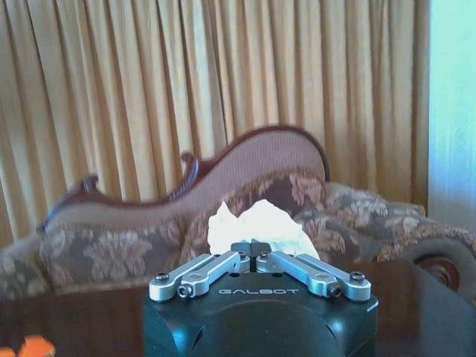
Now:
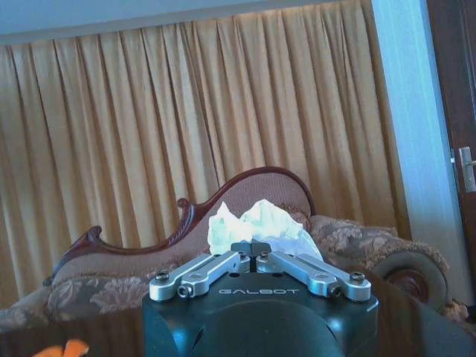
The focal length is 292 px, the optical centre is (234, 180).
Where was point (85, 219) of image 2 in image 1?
[81, 163]
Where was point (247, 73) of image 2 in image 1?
[269, 13]
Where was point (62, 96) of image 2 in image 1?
[56, 24]
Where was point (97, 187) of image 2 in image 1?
[95, 132]
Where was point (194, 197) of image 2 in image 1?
[200, 151]
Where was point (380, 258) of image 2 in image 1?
[411, 242]
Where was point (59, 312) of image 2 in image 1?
[51, 262]
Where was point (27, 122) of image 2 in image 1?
[17, 52]
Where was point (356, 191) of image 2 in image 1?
[374, 159]
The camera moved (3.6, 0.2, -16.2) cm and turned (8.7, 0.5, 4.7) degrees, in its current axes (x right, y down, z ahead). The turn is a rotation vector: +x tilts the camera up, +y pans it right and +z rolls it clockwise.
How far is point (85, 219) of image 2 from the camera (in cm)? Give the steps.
Same point in image 1: (81, 163)
Lens distortion: small
With the camera's turn undone = (81, 163) rotated by (-8.7, -0.5, -4.7) degrees = (78, 220)
Disparity in x = 78 − 85 = -7 px, too small to triangulate
Estimated depth ≈ 230.7 cm
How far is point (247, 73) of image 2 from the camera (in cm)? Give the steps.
Same point in image 1: (269, 13)
Lens distortion: small
With the camera's turn undone = (269, 13) rotated by (-8.7, -0.5, -4.7) degrees = (253, 66)
Disparity in y = 66 − 73 = -7 px, too small to triangulate
Estimated depth ≈ 240.9 cm
